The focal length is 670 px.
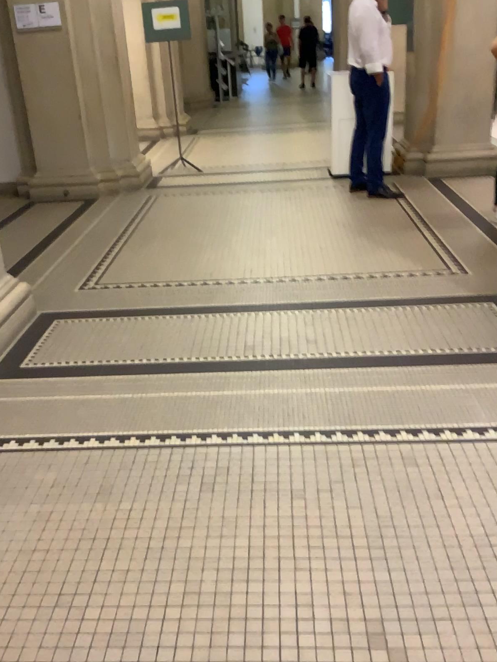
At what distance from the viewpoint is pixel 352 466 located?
2.32 meters

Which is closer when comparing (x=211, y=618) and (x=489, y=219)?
(x=211, y=618)

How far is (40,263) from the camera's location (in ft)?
14.4

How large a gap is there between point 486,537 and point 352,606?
0.48m

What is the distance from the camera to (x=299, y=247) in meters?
4.46

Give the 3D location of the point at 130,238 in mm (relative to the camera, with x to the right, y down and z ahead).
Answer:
(-853, -671, 4787)

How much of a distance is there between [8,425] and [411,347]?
1.80m

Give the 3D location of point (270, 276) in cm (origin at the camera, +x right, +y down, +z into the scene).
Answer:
(14, -33, 402)

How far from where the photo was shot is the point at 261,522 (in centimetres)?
211

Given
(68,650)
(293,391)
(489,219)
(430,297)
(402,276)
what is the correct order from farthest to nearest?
(489,219), (402,276), (430,297), (293,391), (68,650)

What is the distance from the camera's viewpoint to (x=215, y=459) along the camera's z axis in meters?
2.39

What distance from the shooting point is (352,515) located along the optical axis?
2.11m

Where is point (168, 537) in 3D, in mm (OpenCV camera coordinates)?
(-246, 632, 2063)

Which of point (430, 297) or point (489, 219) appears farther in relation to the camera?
point (489, 219)

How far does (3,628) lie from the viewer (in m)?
1.80

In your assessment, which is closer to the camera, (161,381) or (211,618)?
(211,618)

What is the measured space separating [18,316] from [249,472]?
186 centimetres

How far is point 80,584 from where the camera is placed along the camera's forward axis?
1.91m

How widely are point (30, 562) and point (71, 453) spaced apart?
54cm

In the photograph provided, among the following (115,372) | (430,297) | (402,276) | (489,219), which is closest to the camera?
(115,372)

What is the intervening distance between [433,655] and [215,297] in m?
2.42

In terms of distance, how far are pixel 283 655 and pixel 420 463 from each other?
2.87ft

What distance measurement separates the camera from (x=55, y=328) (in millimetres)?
3505
